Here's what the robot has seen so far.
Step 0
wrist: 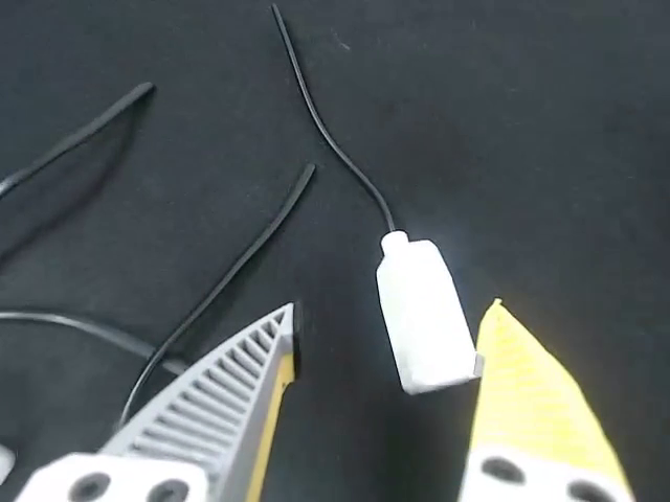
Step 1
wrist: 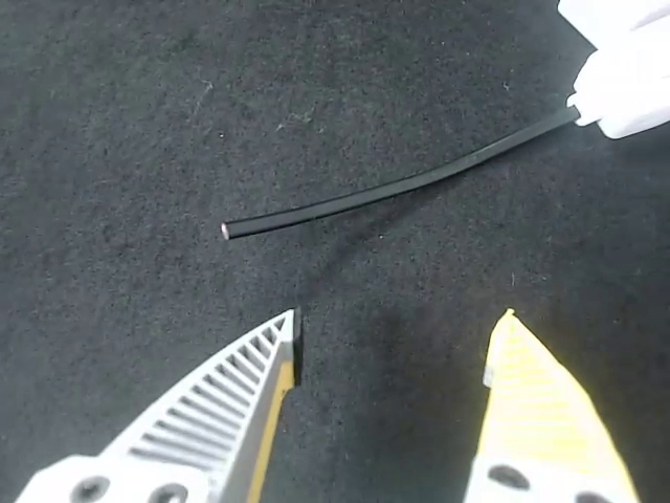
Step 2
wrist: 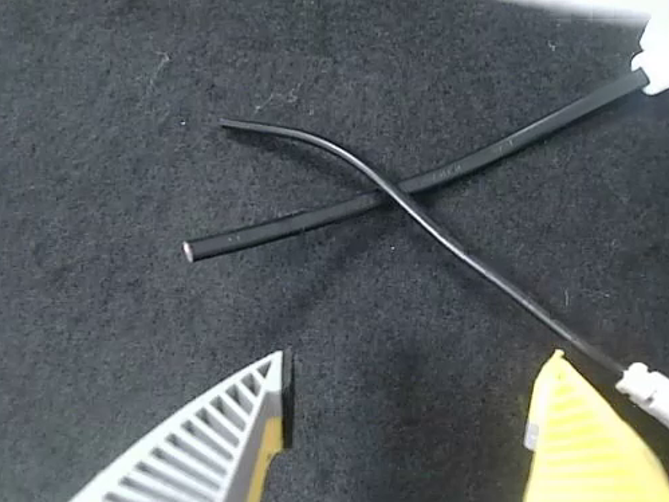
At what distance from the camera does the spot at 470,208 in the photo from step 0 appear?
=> 20cm
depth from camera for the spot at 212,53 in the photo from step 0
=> 22cm
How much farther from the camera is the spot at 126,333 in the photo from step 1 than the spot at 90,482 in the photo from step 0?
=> 10cm
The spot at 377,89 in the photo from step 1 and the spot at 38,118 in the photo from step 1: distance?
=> 14cm
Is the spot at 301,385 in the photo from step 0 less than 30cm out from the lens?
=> yes
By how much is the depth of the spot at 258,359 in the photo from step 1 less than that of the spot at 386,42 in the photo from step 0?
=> 13cm
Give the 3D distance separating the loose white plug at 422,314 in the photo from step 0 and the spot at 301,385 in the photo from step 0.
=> 5cm
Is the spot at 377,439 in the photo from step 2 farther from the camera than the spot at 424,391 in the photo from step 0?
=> no
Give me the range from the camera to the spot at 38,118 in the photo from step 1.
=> 20cm
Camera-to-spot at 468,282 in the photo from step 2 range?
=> 16cm
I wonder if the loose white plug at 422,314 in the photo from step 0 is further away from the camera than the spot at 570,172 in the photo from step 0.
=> no
